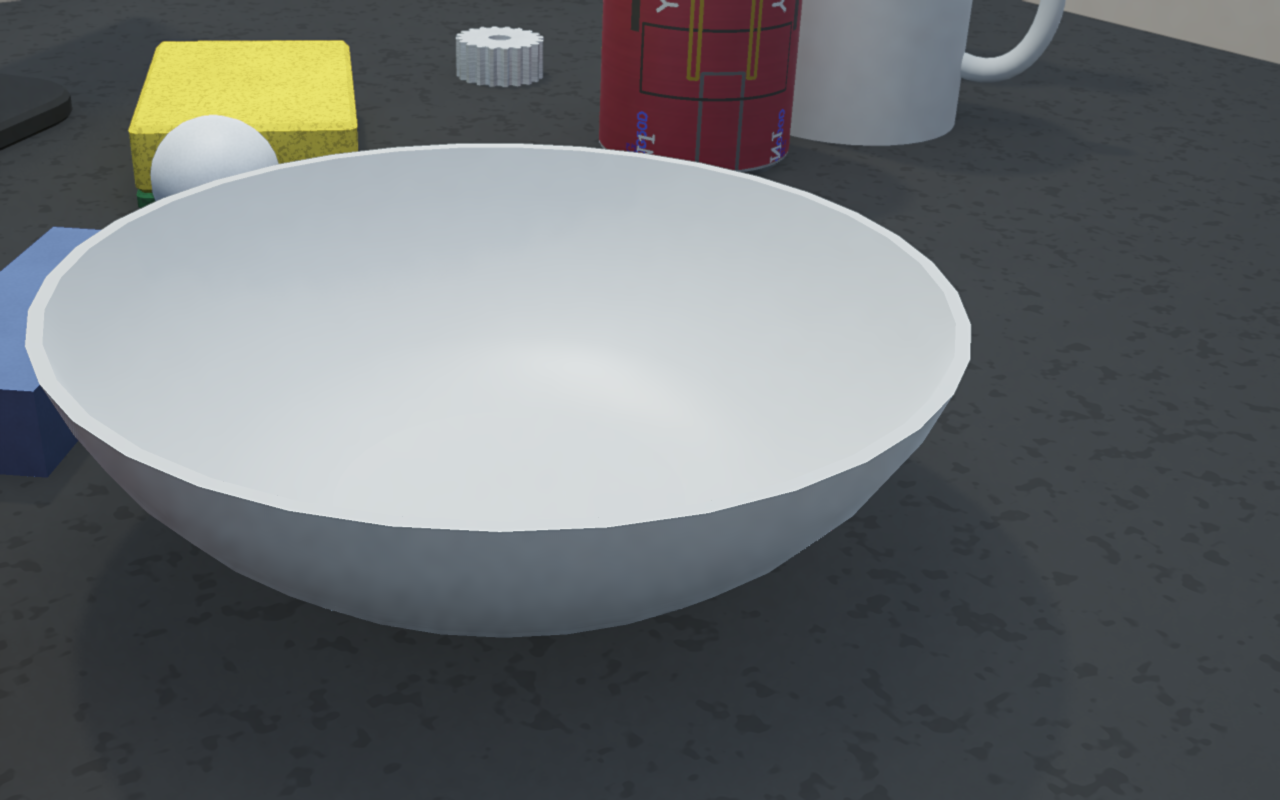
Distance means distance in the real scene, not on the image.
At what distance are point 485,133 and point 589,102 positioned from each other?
0.209 feet

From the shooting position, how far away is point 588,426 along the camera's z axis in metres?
0.365

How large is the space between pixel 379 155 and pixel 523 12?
1.352ft

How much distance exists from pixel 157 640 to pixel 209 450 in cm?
5.0

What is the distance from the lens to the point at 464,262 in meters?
0.391

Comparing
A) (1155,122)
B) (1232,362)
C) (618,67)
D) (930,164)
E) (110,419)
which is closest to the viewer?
(110,419)

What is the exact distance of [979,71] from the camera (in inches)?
23.85

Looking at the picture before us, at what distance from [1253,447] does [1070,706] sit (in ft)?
0.430

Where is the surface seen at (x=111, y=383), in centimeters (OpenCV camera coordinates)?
(-11.0, -0.3, 30.7)

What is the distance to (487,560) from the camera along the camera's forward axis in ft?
0.760

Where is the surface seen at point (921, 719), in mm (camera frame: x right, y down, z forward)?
(53, 60, 277)

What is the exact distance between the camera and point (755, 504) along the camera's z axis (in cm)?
23.8

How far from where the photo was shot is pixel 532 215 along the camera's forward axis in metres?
0.394

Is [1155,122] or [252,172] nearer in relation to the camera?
[252,172]

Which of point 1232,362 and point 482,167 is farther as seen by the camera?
point 1232,362

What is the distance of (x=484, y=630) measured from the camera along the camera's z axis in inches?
10.21

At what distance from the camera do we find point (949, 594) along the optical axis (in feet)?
1.030

